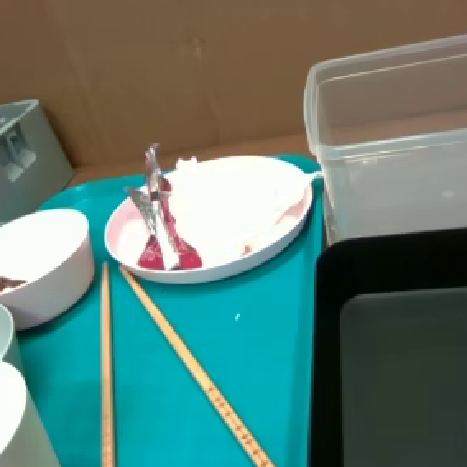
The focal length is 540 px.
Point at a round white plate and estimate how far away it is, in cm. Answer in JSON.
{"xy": [249, 178], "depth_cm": 51.8}
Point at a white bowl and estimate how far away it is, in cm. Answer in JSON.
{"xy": [33, 249], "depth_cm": 47.2}
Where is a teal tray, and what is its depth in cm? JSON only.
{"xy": [242, 318], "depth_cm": 36.5}
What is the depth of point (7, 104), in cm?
65.6
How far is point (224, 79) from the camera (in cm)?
61.0
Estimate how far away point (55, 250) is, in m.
0.464
